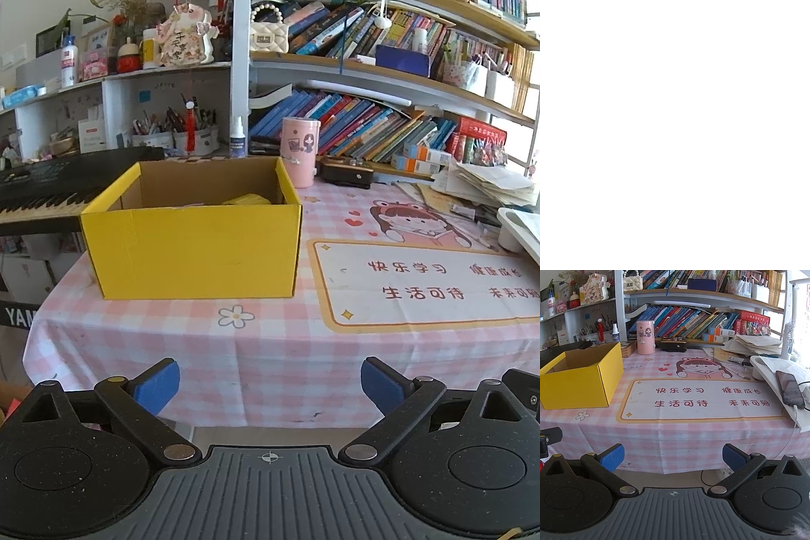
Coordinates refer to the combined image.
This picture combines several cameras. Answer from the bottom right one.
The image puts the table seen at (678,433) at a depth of 32.3 cm.
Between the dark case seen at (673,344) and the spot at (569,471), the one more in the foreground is the spot at (569,471).
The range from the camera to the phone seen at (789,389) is 35.7 cm.
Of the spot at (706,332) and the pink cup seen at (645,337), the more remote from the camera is the spot at (706,332).
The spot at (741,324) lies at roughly 77.3 cm from the camera.
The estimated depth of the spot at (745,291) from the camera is 57.3 cm.
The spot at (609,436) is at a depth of 33.4 cm.
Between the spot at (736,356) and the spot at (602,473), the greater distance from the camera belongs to the spot at (736,356).
